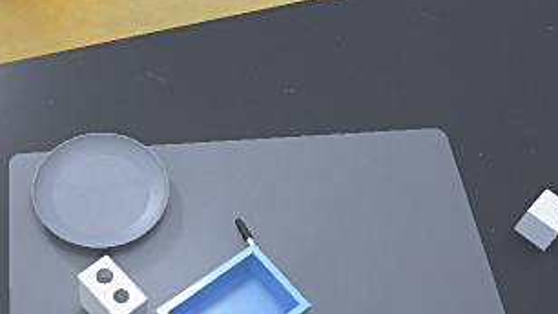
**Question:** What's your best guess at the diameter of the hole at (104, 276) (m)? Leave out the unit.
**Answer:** 0.018

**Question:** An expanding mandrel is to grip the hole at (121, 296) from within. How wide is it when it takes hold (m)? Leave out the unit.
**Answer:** 0.016

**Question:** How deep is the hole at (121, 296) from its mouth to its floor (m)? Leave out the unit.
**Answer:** 0.026

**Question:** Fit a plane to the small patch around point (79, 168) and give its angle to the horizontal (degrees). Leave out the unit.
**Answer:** 1

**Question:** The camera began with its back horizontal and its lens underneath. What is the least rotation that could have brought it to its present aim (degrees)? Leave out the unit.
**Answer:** 36

